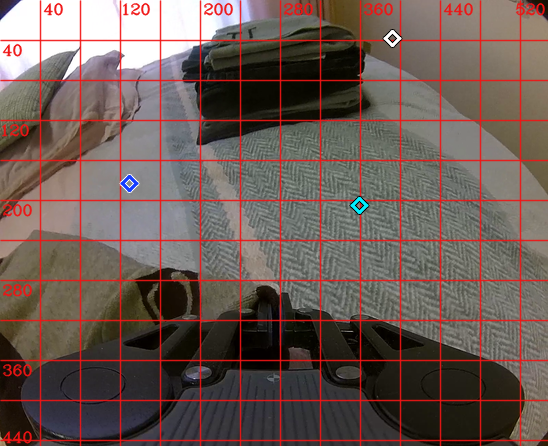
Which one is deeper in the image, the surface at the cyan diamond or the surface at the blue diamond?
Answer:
The surface at the blue diamond.
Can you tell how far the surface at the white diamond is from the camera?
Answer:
85.7 cm.
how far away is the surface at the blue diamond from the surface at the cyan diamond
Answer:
37.9 cm.
